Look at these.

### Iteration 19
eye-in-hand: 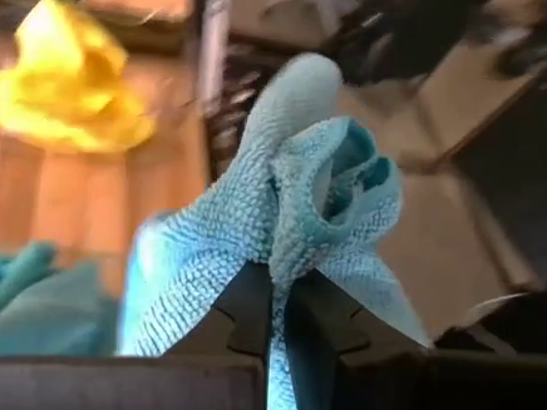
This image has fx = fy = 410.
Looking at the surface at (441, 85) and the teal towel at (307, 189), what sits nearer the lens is the teal towel at (307, 189).
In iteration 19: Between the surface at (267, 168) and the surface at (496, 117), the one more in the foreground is the surface at (267, 168).
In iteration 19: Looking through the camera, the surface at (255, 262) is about 100 mm away.

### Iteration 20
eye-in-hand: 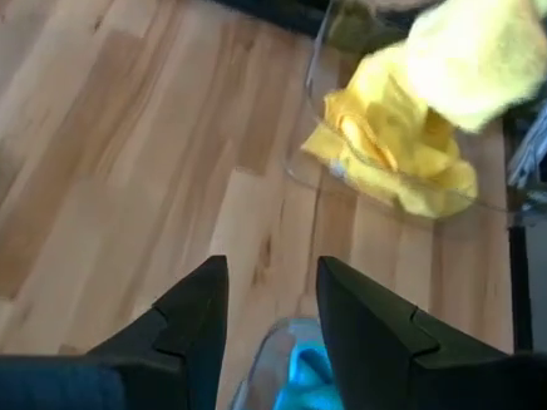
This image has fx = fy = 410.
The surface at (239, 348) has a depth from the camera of 334 mm.
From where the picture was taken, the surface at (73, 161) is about 349 mm away.
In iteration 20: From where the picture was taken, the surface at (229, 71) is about 438 mm away.
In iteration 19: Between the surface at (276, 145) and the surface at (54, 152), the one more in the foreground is the surface at (276, 145).
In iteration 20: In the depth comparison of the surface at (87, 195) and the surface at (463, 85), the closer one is the surface at (463, 85).
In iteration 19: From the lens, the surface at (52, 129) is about 408 mm away.
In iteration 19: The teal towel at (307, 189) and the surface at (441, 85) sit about 2668 mm from each other.
